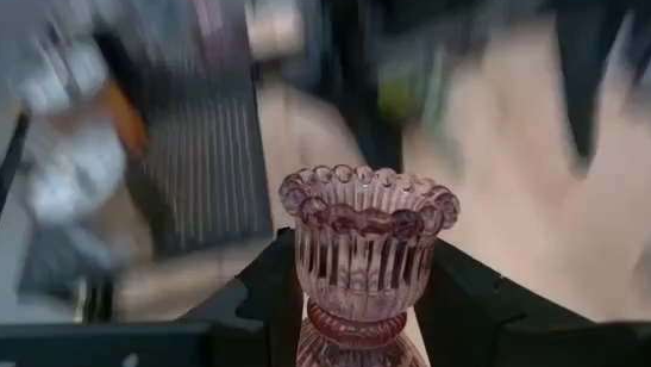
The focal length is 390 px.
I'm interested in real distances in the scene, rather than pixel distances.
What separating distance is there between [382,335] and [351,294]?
13 mm

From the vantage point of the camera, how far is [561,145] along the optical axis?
1.551 feet

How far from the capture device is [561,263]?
1.322 feet

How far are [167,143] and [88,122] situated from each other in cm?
8.9

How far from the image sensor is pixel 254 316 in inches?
2.36

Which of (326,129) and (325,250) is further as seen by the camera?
(326,129)

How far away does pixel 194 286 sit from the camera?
1.404 ft

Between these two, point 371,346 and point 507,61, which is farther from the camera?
point 507,61

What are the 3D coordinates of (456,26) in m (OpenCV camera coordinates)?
(0.062, -0.074, 0.182)

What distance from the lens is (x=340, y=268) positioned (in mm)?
77

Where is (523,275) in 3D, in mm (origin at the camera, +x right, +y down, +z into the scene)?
(206, 96, 400)

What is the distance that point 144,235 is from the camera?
12.06 inches

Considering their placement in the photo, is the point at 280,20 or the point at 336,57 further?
the point at 280,20

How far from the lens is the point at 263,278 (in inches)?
2.91

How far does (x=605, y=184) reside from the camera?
1.452 ft

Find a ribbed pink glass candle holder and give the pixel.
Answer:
[365, 262]

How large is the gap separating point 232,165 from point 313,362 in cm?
27.0

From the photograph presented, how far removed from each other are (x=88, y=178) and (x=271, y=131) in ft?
0.963
